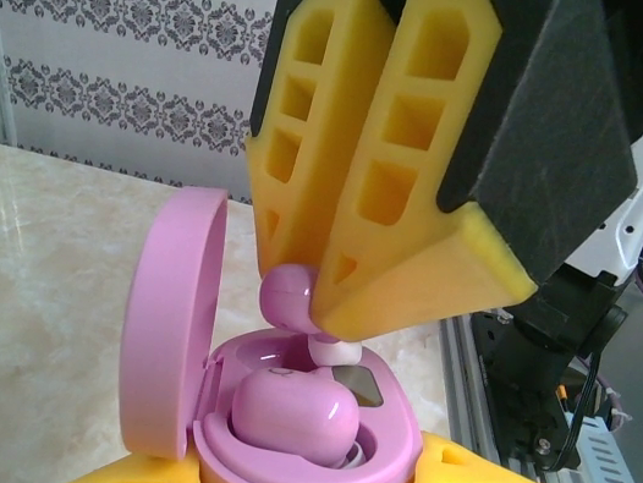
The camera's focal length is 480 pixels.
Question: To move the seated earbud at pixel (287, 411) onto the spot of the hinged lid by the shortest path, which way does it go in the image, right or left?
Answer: left

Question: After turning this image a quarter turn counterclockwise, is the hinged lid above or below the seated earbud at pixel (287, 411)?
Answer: below

